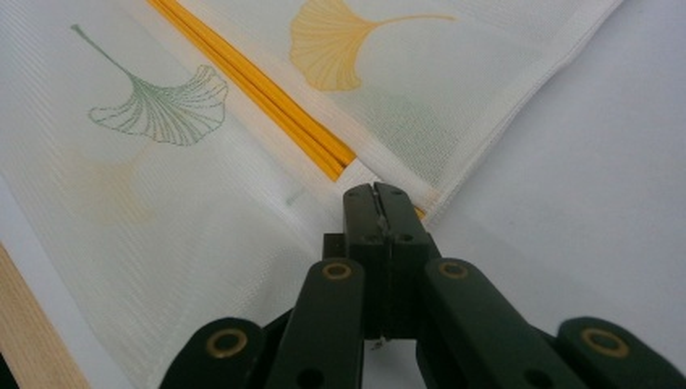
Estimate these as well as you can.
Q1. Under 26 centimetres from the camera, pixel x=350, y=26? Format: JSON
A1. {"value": true}

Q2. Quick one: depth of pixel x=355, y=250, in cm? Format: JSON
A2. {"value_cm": 7.3}

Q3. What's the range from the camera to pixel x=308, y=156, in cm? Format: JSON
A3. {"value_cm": 11.0}

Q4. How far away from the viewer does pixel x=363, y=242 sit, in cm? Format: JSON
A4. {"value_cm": 7.4}

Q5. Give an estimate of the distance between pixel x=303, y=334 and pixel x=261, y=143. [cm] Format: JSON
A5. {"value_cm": 7.8}

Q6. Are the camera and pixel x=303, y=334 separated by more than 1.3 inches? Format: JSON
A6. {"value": true}

